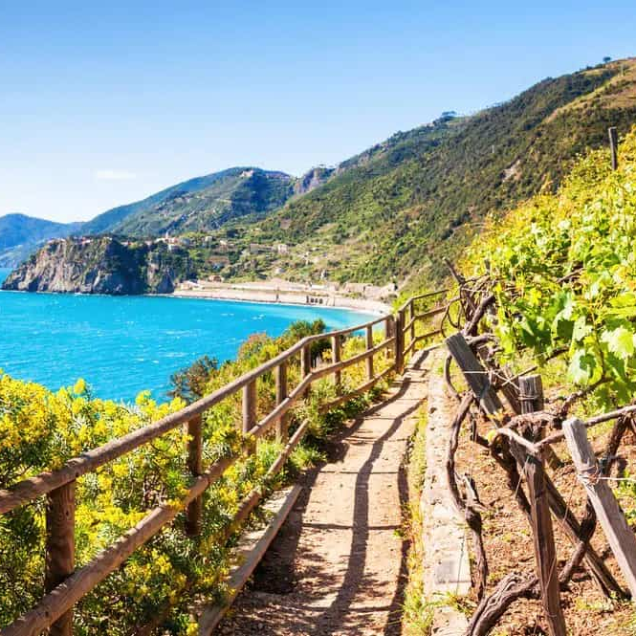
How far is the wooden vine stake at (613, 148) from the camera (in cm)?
577.5
